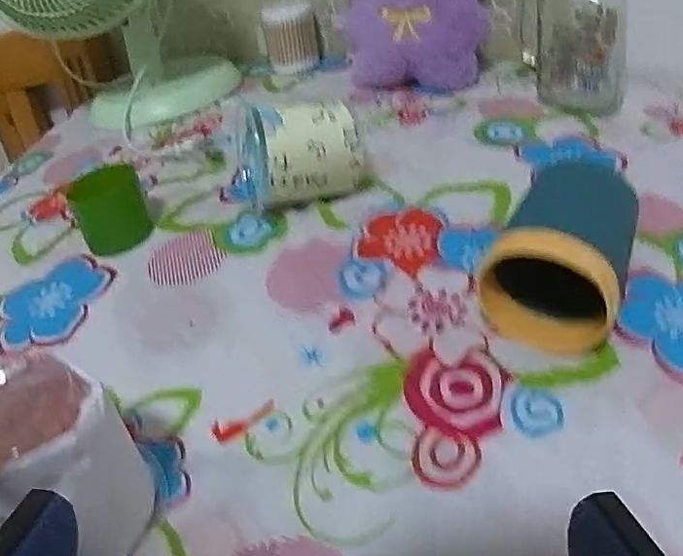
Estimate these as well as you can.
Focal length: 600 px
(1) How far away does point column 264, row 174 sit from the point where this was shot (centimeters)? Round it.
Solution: 37 centimeters
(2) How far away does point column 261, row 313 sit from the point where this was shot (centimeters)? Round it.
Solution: 32 centimeters
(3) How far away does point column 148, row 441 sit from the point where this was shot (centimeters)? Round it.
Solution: 26 centimeters
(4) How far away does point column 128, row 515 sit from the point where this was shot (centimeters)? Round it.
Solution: 21 centimeters
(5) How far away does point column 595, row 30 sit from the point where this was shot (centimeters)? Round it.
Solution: 44 centimeters
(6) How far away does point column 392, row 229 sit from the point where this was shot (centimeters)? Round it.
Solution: 37 centimeters
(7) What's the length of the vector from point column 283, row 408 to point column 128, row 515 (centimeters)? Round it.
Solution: 9 centimeters
